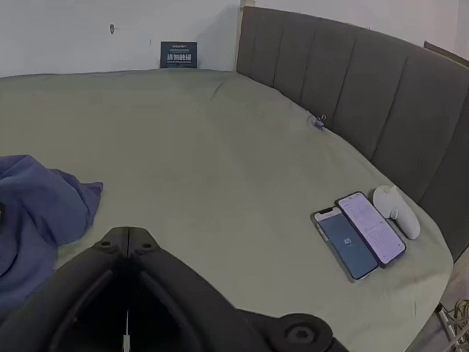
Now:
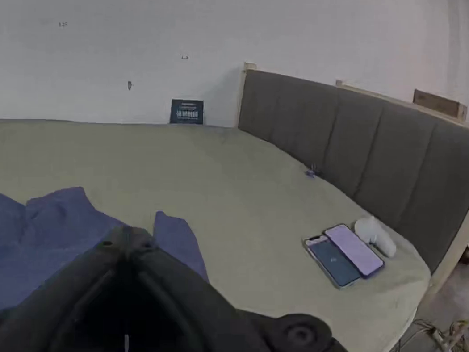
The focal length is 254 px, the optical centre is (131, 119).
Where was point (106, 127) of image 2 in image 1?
[90, 77]
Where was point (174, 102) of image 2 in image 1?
[164, 45]
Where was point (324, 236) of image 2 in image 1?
[338, 208]
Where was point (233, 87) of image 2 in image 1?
[230, 27]
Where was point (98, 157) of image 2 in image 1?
[74, 112]
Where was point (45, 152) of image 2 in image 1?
[16, 112]
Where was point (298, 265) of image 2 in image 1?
[305, 248]
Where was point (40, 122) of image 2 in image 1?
[19, 79]
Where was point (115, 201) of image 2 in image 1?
[84, 165]
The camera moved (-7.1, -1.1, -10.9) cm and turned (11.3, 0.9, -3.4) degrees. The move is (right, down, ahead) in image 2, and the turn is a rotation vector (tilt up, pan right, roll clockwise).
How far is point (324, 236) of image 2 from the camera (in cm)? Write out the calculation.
In image 1: (338, 208)
Lens distortion: too large to triangulate
Depth ≈ 41.5 cm
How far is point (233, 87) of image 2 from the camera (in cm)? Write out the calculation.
In image 1: (230, 27)
Lens distortion: too large to triangulate
Depth ≈ 128.9 cm
